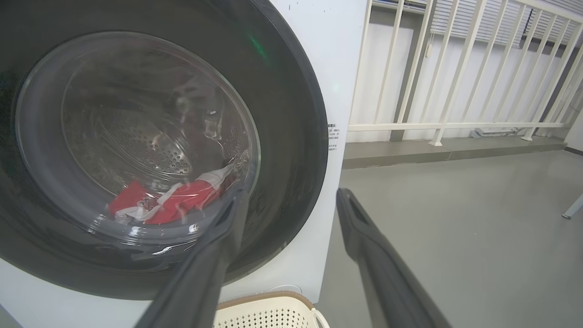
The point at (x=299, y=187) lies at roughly 33.2cm from the camera.
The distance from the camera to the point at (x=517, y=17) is 128.9cm.
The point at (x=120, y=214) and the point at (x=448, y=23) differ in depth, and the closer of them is the point at (x=120, y=214).
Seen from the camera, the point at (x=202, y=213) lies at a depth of 40.1cm.
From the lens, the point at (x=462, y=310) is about 56.1cm away.
